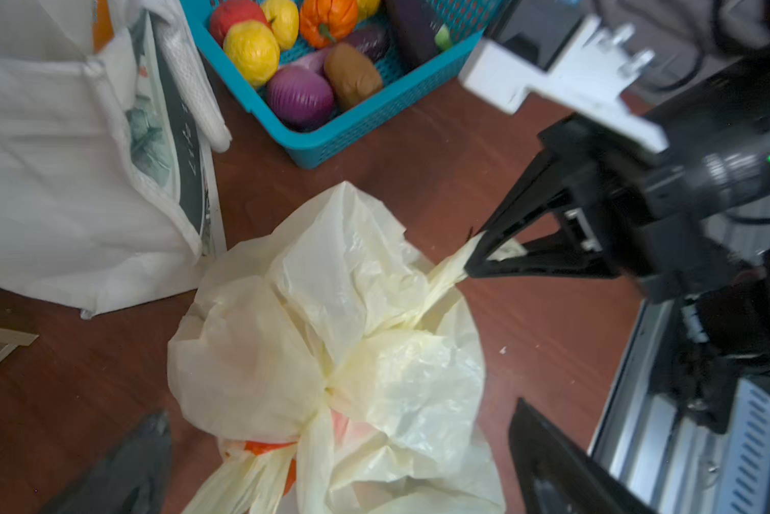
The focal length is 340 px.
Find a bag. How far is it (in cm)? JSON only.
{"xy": [325, 354], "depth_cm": 16.9}
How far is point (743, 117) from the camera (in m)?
0.149
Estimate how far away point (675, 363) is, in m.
0.342
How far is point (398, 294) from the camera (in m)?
0.183
